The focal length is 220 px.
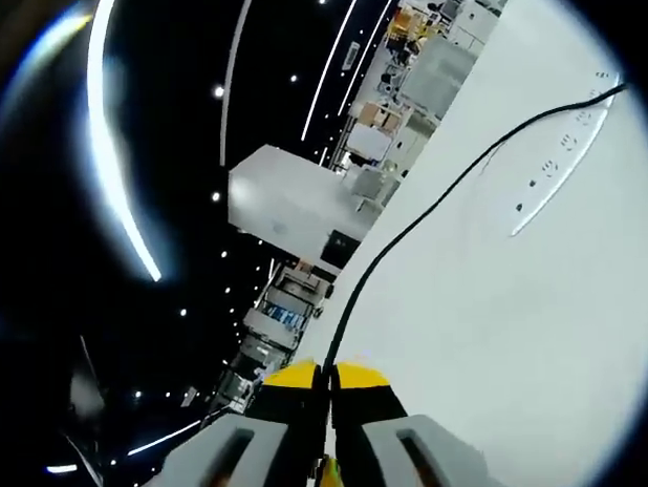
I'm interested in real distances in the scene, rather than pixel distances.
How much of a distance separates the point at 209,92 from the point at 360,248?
2.725m

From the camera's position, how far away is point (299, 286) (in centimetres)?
506.0

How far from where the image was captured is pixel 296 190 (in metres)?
2.845

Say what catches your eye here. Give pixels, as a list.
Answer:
- cable (423, 216)

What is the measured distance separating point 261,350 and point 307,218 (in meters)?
3.826

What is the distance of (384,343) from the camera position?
14.01 inches

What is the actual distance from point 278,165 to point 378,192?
157.1 cm

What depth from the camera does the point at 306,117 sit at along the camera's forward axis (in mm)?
4423

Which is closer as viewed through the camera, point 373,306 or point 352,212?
point 373,306

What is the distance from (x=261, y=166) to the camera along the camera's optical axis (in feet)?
9.746

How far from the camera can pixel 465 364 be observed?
0.523ft

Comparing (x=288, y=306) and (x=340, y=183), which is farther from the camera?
(x=288, y=306)

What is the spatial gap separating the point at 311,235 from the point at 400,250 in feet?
8.204

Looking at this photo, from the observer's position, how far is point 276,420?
5.8 centimetres

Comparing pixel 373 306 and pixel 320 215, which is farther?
pixel 320 215

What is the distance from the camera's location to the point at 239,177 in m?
2.750

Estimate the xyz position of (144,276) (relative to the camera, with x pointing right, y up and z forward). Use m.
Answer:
(-2.552, -0.429, 2.346)

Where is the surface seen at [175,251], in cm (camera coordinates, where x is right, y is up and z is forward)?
(-233.4, -9.5, 291.9)
